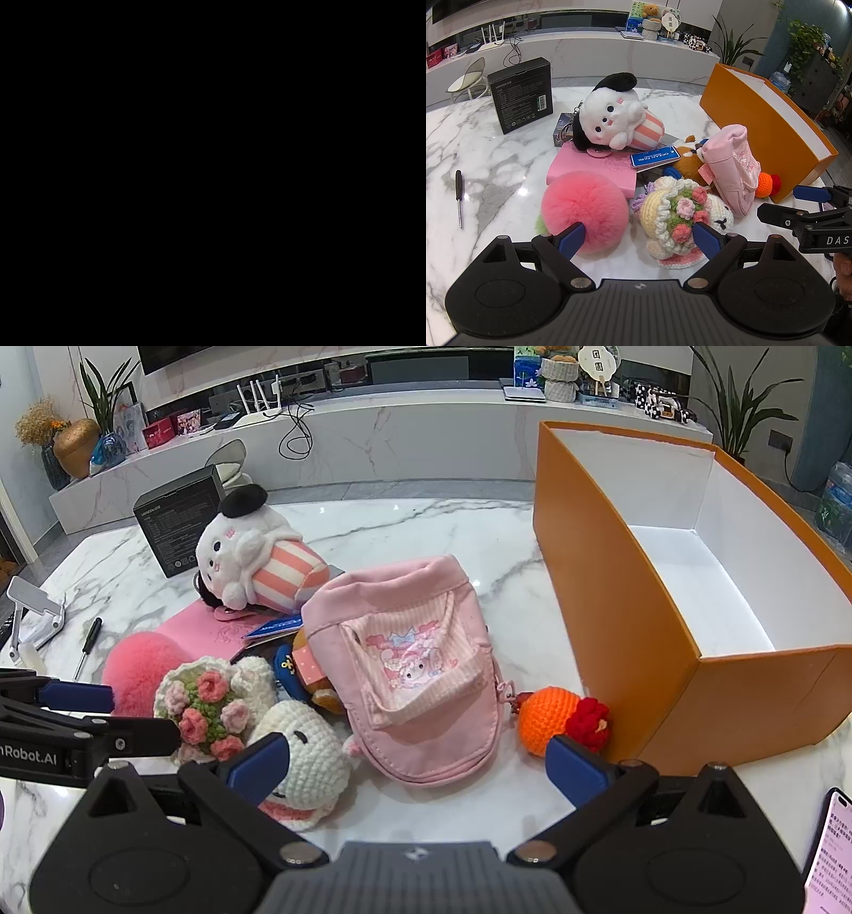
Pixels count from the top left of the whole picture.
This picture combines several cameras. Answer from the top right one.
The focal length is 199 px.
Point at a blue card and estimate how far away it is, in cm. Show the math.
Position in the image: (655, 157)
Edges: (631, 163), (677, 151)
Size in the image = √((677 − 631)² + (163 − 151)²) = 48 px
Physical size ≈ 6.0 cm
Distance from the camera = focal length × physical size / size in the image = 199 × 6.0 / 48 = 24.9 cm
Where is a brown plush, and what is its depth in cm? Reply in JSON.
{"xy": [689, 162], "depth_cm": 23.4}
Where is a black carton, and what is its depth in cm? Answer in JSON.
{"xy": [521, 93], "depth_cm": 24.9}
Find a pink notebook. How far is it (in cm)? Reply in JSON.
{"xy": [599, 165], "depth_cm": 23.9}
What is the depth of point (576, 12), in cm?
106.6
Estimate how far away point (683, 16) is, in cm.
122.0
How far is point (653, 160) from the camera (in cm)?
24.3
